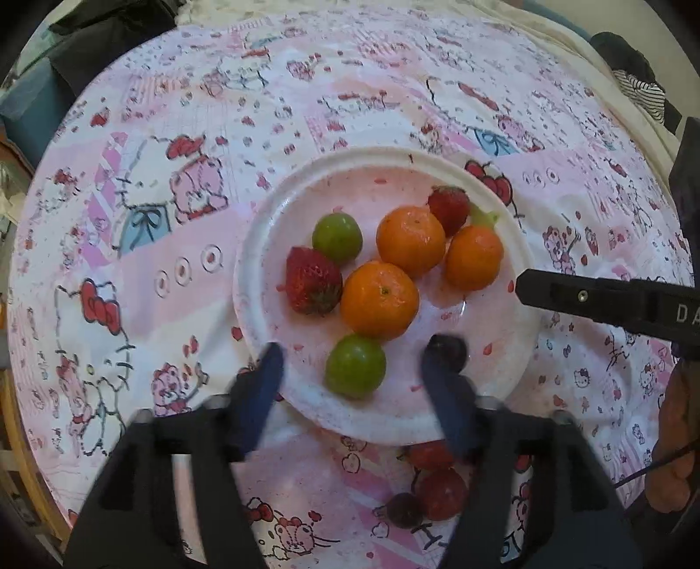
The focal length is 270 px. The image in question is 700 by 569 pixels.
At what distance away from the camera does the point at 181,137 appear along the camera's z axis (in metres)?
0.191

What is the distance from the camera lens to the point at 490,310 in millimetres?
171

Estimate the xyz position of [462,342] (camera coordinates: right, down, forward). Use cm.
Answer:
(6.9, 3.8, 15.4)

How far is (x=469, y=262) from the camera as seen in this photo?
0.496ft

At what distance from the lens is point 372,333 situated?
0.139 meters

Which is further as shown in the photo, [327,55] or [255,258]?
[327,55]

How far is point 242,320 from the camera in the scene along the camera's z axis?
0.437ft

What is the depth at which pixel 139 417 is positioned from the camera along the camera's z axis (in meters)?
0.061

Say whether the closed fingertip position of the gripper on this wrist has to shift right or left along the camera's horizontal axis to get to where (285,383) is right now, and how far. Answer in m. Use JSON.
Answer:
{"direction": "left", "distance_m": 0.033}

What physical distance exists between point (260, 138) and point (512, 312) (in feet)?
0.780

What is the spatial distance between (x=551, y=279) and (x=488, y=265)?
0.155 ft

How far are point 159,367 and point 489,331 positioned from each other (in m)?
0.222

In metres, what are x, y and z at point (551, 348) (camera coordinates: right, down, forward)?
(0.153, 0.052, 0.161)

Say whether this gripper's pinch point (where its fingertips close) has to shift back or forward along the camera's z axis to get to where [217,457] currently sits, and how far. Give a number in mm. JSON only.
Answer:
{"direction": "back", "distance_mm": 78}

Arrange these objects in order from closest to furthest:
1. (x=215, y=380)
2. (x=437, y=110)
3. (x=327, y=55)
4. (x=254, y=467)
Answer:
(x=254, y=467)
(x=215, y=380)
(x=437, y=110)
(x=327, y=55)

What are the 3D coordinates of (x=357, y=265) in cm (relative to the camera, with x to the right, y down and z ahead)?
(0.4, -1.0, 17.5)

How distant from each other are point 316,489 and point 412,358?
100 mm

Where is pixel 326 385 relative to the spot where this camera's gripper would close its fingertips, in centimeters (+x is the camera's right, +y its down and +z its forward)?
(-1.3, 2.2, 0.8)

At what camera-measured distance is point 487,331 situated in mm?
165

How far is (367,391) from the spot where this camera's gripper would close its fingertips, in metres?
0.025

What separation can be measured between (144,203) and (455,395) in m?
0.233

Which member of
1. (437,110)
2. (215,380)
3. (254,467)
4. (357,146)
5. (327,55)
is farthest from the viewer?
(327,55)

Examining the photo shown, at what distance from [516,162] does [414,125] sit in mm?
107

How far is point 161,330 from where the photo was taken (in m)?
0.144

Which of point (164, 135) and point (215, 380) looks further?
point (164, 135)

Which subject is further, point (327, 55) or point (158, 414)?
point (327, 55)

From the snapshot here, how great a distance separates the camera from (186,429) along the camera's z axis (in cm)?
6.1
